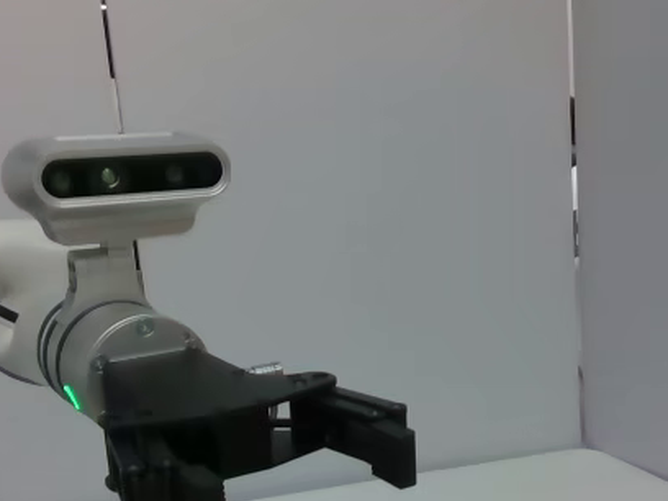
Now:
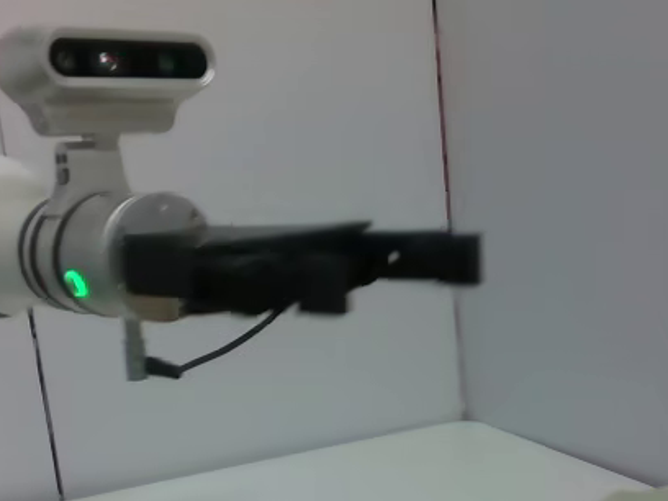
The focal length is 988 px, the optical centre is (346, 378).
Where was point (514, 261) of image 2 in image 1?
[645, 283]
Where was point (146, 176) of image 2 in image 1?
[263, 186]
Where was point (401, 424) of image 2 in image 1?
[515, 449]
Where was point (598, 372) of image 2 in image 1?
out of view
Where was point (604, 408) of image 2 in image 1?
out of view
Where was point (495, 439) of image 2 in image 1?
[616, 471]
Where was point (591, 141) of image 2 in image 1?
out of view
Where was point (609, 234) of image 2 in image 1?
out of view
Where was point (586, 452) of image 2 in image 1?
out of view
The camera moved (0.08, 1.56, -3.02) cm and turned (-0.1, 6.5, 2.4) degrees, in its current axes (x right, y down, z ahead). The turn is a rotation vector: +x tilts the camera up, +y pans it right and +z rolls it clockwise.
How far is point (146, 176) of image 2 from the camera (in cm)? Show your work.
In image 1: (263, 186)
Lens distortion: small
Corrected for the turn = (263, 186) rotated by (0.1, -6.5, -2.4) degrees = (140, 187)
Disparity in y = 187 − 176 = 11 px
Pixels from centre = 187 − 378 = -191 px
Depth = (focal length × move down − pixels from centre × move ahead) / disparity = (988 × 1.56 − (-191) × (-3.02)) / 11 = (1541.28 − 576.82) / 11 = 964.46 / 11 = 87.7 cm
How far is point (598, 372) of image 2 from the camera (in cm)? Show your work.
In image 1: out of view, so can't triangulate
Estimated depth ≈ 81.3 cm
